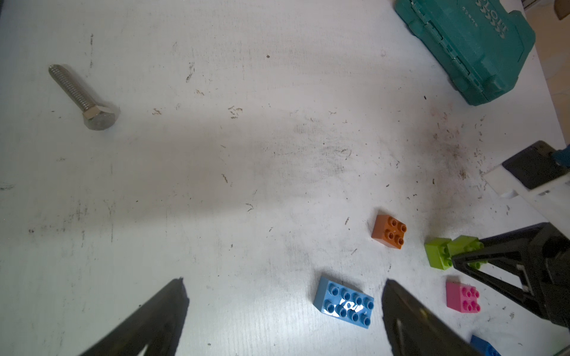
Nudging the metal bolt at (99, 117) sideways with fingers on its right side in the camera's view: away from the gripper or toward the gripper? Away from the gripper
Rotate this image 180 degrees: would the pink lego brick at (462, 293) then appear lower than the metal bolt at (99, 117)? No
If the image were rotated a full 360 degrees, which side would the pink lego brick at (462, 293) be on, right or left? Right
Sweeping the gripper from the image's right edge toward its left edge, which object does it meet first, the lime green brick at (436, 247) or the metal bolt at (99, 117)? The lime green brick
Within the frame, could more equal-width items be lined up side by side to the left of the pink lego brick at (462, 293) than to its right? Yes
Starting at the camera, which would the arm touch after the longer straight move, the pink lego brick at (462, 293) or the metal bolt at (99, 117)? The pink lego brick
